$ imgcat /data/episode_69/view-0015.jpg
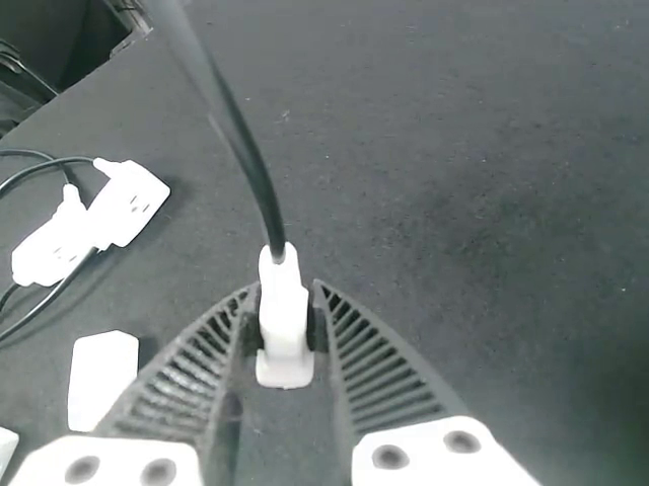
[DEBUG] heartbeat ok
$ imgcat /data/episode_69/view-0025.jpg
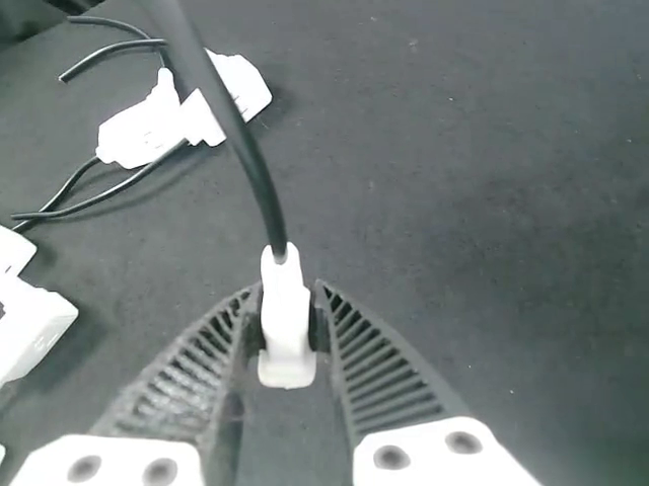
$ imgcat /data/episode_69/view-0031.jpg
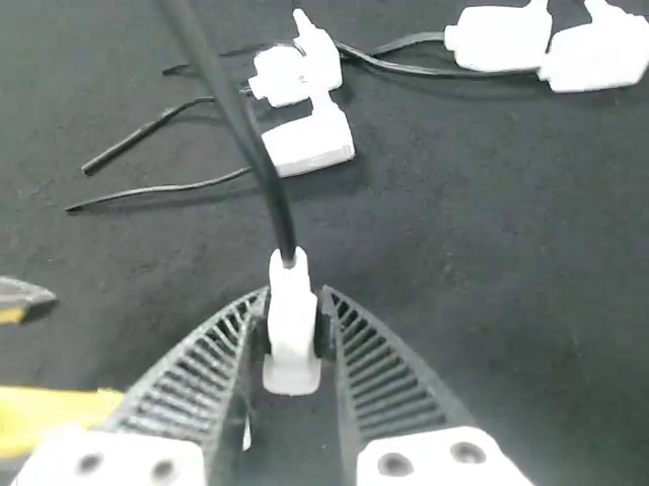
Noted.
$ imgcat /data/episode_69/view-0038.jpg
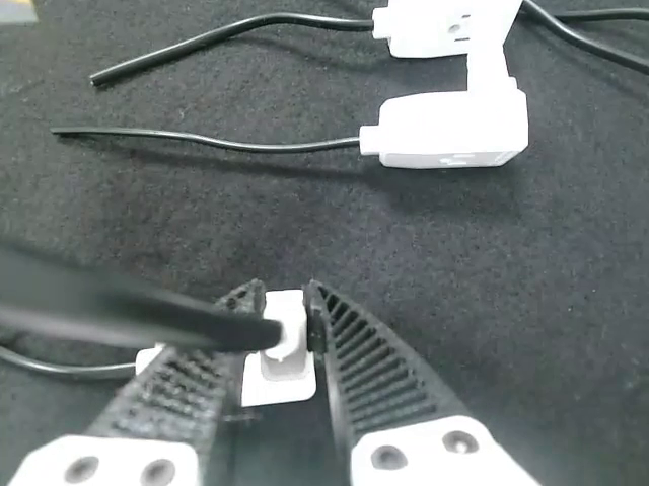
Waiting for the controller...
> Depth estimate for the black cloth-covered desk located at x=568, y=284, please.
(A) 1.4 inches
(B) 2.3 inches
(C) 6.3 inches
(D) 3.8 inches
C
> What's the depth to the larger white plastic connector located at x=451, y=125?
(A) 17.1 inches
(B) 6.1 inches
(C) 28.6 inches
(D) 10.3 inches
B
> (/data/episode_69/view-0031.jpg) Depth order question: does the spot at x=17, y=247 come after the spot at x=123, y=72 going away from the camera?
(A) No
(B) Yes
A
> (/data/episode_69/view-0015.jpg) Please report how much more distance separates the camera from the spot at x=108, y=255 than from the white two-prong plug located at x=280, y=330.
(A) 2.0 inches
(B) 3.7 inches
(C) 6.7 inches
C
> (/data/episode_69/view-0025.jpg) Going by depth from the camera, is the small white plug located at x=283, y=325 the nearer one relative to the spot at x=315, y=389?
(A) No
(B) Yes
B
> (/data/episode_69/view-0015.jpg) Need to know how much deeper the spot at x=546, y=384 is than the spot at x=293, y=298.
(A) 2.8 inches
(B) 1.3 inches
A
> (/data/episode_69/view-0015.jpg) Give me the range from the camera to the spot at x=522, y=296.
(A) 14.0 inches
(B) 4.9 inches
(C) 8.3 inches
C
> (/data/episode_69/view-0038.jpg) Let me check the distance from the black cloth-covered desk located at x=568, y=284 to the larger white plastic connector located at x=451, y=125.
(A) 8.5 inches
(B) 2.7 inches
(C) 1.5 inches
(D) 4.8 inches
B
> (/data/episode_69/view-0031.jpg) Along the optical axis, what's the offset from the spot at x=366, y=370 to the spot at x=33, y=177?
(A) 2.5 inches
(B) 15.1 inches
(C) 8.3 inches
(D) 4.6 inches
C
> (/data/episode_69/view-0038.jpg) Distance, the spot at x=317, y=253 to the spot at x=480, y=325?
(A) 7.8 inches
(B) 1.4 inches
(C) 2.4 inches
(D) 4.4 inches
C
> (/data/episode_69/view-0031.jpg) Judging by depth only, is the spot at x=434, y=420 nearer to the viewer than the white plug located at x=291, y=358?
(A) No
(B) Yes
B
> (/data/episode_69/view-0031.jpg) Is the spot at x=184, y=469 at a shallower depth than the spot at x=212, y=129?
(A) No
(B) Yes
B
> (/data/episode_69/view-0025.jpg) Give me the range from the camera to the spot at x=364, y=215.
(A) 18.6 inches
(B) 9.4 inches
B
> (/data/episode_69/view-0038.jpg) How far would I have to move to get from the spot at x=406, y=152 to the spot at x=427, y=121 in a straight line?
0.5 inches
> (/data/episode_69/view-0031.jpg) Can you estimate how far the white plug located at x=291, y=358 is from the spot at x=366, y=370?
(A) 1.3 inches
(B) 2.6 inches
A
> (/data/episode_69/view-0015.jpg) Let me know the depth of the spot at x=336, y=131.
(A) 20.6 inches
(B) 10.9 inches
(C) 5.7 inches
B
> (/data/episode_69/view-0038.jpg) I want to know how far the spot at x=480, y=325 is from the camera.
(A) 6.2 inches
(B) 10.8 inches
A
